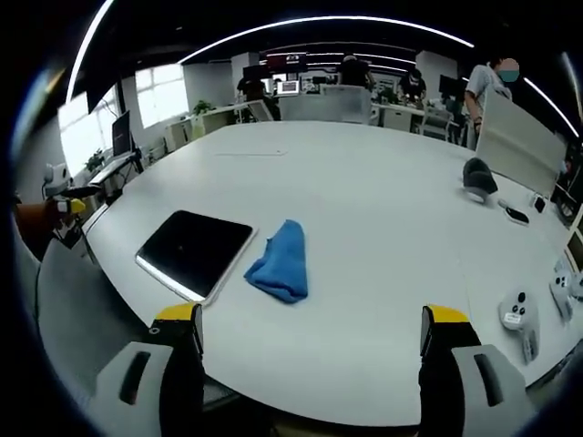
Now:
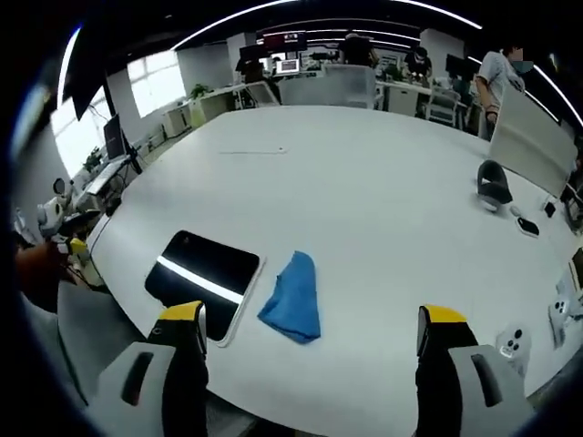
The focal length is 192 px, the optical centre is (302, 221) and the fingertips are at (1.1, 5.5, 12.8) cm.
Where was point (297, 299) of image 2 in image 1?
[285, 259]
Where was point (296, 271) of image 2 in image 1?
[286, 235]
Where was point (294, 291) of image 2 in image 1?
[282, 251]
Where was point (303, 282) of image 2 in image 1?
[292, 243]
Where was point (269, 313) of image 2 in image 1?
[256, 271]
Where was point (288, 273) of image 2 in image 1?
[278, 236]
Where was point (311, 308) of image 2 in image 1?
[299, 267]
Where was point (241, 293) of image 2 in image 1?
[230, 258]
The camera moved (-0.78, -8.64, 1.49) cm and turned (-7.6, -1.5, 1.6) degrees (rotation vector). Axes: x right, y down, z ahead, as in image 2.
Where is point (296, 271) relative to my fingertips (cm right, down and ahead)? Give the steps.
In image 1: (286, 235)
Lens distortion: small
Corrected for the turn = (286, 235) rotated by (7.6, 1.5, -1.6) degrees = (291, 210)
Shift in y = 210 − 271 = -61 px
Pixels from centre = 210 − 221 = -11 px
Depth = (focal length × move down − pixels from centre × move ahead) / shift = (192 × (-8.64) − (-11) × 1.49) / (-61) = (-1658.88 − (-16.39)) / (-61) = -1642.49 / (-61) = 26.9 cm
Right of the camera ≈ -0.9 cm
Down from the camera ≈ 7.3 cm
From the fingertips = (right, down, depth) − fingertips = (-0.9, 7.3, 26.9) − (1.1, 5.5, 12.8) = (-2.0, 1.8, 14.1) cm
Is that point where the fingertips would close? no
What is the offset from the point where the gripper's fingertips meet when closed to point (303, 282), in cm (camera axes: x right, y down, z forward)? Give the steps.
In image 1: (292, 243)
Lens distortion: small
Corrected for the turn = (292, 243) rotated by (7.6, 1.5, -1.6) degrees = (297, 218)
Shift in y = 218 − 282 = -64 px
Pixels from centre = 218 − 221 = -3 px
Depth = (focal length × move down − pixels from centre × move ahead) / shift = (192 × (-8.64) − (-3) × 1.49) / (-64) = (-1658.88 − (-4.47)) / (-64) = -1654.41 / (-64) = 25.9 cm
Right of the camera ≈ 0.2 cm
Down from the camera ≈ 8.6 cm
From the fingertips = (right, down, depth) − fingertips = (0.2, 8.6, 25.9) − (1.1, 5.5, 12.8) = (-0.9, 3.1, 13.1) cm
Is that point where the fingertips would close? no
